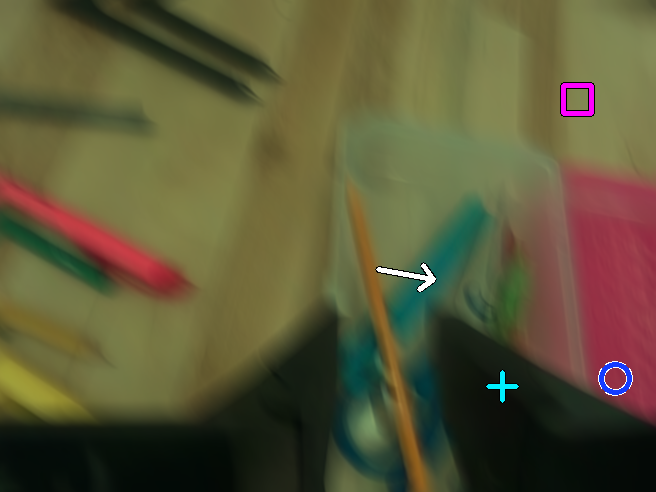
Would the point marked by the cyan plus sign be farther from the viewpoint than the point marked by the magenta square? No
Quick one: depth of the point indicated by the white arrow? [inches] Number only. 9.3
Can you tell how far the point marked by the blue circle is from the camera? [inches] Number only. 10.2
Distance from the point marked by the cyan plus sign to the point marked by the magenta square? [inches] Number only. 13.8
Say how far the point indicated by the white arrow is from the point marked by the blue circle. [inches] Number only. 5.3
